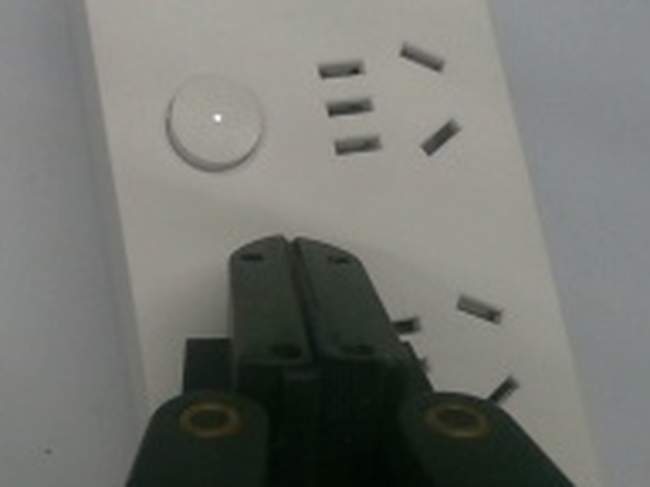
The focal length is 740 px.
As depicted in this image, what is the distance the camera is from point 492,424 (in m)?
0.072

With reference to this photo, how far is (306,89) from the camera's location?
125mm

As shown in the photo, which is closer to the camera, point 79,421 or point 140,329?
point 140,329

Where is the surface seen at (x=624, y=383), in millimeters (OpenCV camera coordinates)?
(63, 30, 168)

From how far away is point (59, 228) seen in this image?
136mm

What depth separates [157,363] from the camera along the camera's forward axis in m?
0.090

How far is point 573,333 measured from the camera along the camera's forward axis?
16.7 cm

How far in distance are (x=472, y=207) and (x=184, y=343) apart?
0.059 m

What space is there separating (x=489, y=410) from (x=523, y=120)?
11.2 centimetres

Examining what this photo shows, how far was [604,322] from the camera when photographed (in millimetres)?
170

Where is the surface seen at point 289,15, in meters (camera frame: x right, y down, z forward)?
(-0.006, -0.039, 0.127)

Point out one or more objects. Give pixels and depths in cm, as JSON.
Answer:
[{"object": "white power strip", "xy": [319, 103], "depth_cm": 12.5}]

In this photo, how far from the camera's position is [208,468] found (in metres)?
0.062

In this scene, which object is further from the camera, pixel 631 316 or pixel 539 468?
pixel 631 316

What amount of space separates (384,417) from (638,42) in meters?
0.146

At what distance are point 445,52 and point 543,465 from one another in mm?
85

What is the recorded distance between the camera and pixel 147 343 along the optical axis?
91 mm

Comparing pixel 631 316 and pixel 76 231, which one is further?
pixel 631 316
